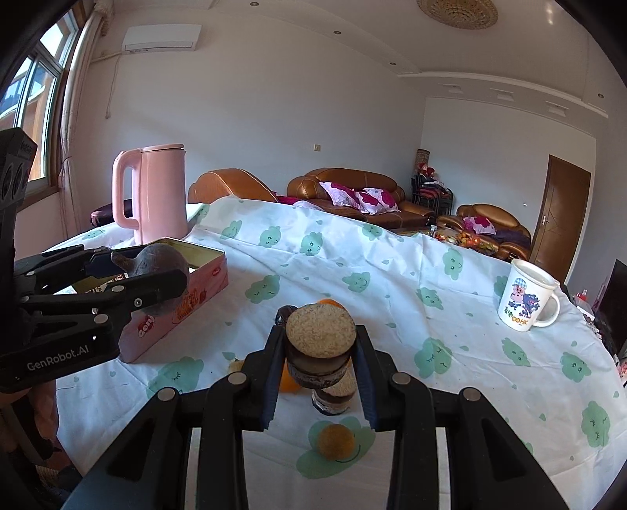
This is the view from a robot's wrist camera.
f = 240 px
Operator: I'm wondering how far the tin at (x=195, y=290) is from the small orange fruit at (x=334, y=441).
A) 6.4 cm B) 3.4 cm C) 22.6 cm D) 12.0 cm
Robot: C)
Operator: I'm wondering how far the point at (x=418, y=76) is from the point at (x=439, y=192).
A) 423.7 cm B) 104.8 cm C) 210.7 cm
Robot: C)
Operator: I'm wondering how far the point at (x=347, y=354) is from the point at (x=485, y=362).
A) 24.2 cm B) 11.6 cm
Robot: A)
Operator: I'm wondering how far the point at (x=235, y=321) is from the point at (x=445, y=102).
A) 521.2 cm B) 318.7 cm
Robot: A)
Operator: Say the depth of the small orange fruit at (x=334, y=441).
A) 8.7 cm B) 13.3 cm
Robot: B)
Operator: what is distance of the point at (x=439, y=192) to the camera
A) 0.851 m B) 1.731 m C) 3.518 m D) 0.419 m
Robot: C)
